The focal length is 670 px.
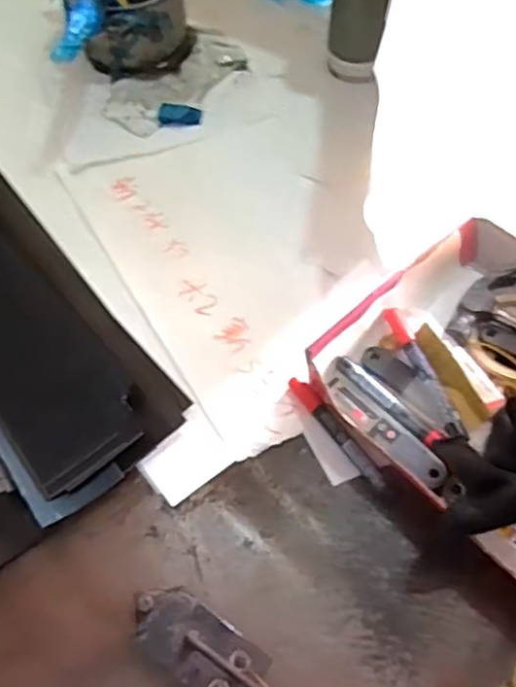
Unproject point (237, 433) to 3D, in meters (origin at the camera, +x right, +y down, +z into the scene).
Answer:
(-0.018, 0.079, 0.583)

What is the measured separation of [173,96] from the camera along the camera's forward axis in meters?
0.81

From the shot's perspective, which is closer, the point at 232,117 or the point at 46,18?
the point at 232,117

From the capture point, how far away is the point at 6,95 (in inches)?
31.62

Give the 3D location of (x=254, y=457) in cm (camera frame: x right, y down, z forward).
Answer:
(-0.3, 9.8, 57.5)

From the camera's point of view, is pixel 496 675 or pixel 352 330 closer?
pixel 496 675

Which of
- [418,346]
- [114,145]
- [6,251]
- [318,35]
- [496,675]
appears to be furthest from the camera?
[318,35]

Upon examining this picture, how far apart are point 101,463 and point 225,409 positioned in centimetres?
11.7

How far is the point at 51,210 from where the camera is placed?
0.70m

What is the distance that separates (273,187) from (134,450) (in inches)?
13.21

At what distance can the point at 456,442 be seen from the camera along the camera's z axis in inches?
20.69

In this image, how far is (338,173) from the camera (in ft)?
2.39

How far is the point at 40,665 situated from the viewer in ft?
1.63

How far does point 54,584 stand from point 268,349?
272 millimetres

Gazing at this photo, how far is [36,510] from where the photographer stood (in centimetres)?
53.0

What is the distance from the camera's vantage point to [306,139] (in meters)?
0.76

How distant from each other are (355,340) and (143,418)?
0.20 meters

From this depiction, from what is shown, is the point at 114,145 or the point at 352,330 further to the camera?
the point at 114,145

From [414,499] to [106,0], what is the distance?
625mm

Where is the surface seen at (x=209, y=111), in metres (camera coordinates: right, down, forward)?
(-0.057, -0.271, 0.789)

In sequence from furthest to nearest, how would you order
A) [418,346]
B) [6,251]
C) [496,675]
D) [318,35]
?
[318,35] > [6,251] > [418,346] > [496,675]

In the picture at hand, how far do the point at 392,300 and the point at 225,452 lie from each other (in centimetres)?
20.4

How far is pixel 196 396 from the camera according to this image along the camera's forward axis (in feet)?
1.97
